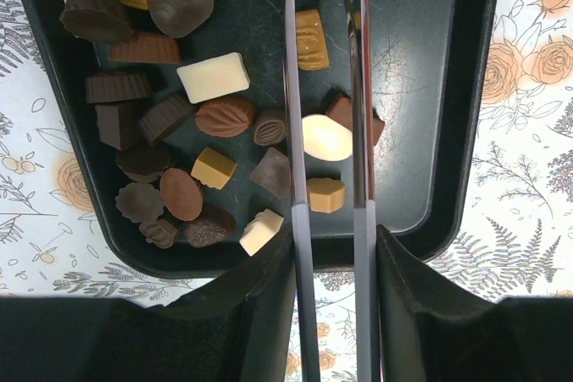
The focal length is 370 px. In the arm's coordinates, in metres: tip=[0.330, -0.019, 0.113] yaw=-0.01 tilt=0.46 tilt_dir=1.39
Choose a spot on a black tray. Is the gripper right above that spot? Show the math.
Black tray: at (431, 11)
Going straight down, the gripper lands at: (326, 154)
Offset right in the picture ~ 0.063 m
Offset up in the picture ~ 0.083 m
Picture right, in the arm's axes = (cos(yaw), sin(yaw)) = (cos(-0.01), sin(-0.01)) = (1.000, -0.010)
Picture up, in the arm's axes = (-sin(yaw), cos(yaw)) = (0.010, 1.000)
Move = offset right * picture right + offset up * picture up = 0.063 * (1.000, -0.010) + 0.083 * (0.010, 1.000) = (0.064, 0.082) m
Target = tip + move = (0.330, -0.019) + (0.064, 0.082) = (0.394, 0.063) m
Length of the move = sqrt(0.064**2 + 0.082**2) = 0.104 m
Lined up (within 0.02 m)? 0.104 >= 0.02, so no
